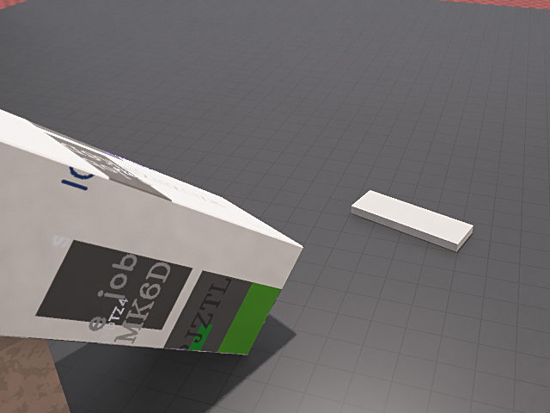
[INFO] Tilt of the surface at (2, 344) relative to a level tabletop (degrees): 1 deg
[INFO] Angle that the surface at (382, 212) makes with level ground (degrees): 2 deg
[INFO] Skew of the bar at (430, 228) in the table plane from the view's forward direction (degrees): 51 deg
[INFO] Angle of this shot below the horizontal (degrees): 32 deg
